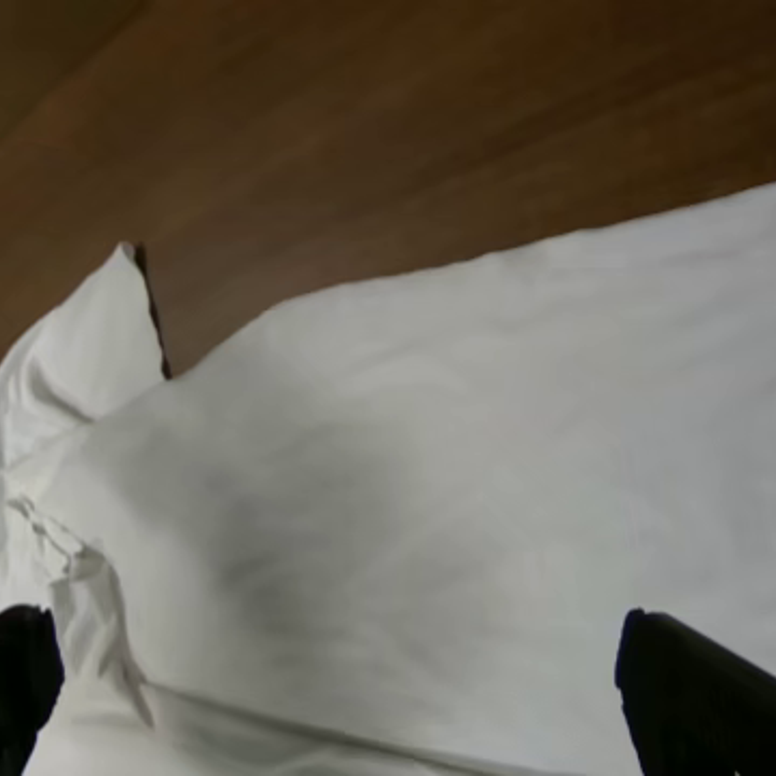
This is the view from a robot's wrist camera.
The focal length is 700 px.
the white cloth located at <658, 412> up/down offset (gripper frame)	5.9 centimetres down
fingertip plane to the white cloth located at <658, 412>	18.7 centimetres
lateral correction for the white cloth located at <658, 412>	right
